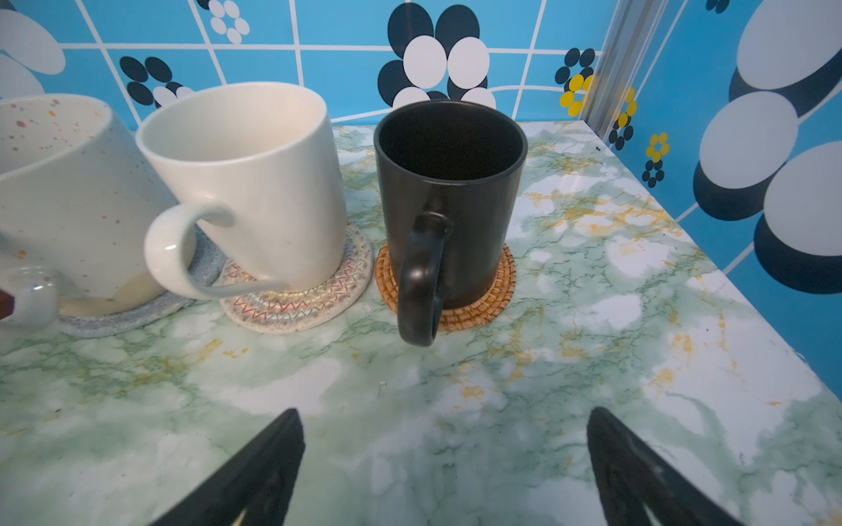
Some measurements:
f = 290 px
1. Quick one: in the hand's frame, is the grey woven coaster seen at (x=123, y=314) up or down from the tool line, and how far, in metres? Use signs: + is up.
-0.027
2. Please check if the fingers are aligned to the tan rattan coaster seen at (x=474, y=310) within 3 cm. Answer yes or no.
No
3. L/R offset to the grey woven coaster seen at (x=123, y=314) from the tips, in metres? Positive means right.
-0.202
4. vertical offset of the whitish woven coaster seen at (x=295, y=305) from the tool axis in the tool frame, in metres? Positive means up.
-0.028
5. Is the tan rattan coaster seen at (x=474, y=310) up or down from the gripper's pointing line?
down
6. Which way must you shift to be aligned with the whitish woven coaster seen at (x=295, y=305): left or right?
left
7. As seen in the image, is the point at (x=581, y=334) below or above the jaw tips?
Above
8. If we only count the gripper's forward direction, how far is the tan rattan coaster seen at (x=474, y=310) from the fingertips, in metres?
0.103
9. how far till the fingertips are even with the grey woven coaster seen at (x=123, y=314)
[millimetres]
88
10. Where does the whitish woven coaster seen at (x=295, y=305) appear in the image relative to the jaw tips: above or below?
Above
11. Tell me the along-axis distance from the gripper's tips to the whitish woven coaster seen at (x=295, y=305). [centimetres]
10.0
